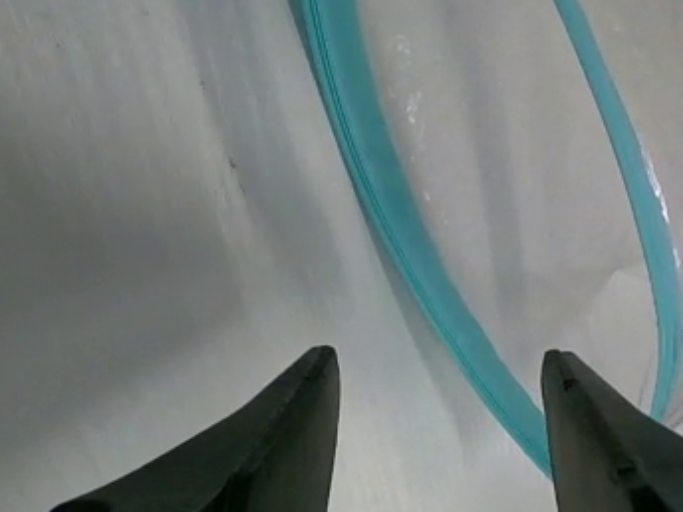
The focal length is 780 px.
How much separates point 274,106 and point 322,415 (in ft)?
0.211

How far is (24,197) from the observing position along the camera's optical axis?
0.443ft

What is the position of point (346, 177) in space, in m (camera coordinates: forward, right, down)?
(0.175, 0.002, -0.017)

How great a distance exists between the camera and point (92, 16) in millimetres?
134

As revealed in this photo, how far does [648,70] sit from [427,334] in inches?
4.45

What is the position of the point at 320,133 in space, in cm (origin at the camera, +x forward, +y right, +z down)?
(16.8, -0.4, -2.6)

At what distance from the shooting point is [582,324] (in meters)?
0.252

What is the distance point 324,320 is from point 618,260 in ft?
0.405

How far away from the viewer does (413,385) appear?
0.677 feet

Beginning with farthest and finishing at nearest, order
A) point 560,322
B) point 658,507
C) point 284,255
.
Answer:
point 560,322
point 284,255
point 658,507

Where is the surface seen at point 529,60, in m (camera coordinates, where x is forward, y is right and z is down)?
(0.202, 0.050, -0.052)

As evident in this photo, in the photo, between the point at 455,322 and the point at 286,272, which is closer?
the point at 286,272

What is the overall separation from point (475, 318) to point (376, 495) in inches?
2.15

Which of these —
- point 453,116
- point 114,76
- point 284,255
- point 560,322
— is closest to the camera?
point 114,76

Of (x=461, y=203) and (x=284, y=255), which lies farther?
(x=461, y=203)

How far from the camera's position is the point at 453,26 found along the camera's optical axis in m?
0.183

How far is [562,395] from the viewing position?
0.123 m

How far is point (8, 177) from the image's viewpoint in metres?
0.133

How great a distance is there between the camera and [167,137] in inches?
5.79

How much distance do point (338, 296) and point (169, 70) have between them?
0.064 metres

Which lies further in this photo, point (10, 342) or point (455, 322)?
point (455, 322)

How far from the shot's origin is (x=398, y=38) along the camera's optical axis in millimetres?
173

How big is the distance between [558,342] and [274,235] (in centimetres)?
11.9
